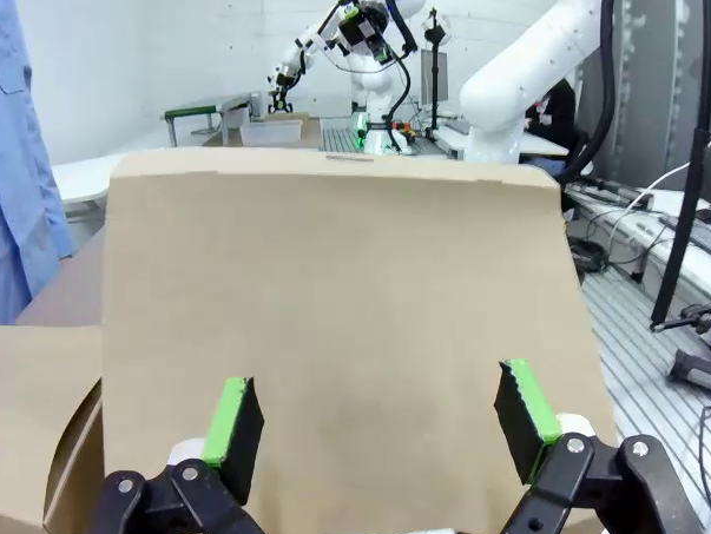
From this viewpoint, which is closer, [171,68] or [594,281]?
[594,281]

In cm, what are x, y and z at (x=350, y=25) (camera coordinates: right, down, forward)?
(-0.9, -45.1, 71.1)

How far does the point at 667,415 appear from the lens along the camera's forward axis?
0.463m

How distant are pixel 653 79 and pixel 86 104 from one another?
382.1cm

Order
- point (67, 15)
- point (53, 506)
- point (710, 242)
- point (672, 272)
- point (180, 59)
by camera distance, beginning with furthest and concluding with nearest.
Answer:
point (180, 59)
point (67, 15)
point (710, 242)
point (672, 272)
point (53, 506)

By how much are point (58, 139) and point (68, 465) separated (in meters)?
2.282

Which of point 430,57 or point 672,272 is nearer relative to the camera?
point 672,272

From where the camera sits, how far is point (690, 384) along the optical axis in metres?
0.505

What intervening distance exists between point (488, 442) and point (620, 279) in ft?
2.694

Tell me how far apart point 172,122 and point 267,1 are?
174.8 centimetres

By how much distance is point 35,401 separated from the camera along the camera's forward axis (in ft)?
0.664

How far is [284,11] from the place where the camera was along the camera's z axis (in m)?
2.835

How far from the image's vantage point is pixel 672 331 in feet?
2.054

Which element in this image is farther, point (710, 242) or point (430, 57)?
point (430, 57)

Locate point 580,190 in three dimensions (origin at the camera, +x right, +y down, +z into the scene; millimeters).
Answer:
(603, -206, 1025)

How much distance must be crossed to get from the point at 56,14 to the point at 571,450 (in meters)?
2.668

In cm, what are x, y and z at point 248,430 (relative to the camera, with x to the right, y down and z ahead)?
(-3.2, 4.8, 11.7)

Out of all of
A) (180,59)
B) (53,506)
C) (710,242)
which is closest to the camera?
(53,506)

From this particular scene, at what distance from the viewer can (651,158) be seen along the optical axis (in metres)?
2.552

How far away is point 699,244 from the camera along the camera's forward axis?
735 millimetres

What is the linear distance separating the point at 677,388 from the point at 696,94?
267.5 cm

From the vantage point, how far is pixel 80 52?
6.380 feet

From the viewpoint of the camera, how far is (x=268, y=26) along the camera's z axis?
113.09 inches
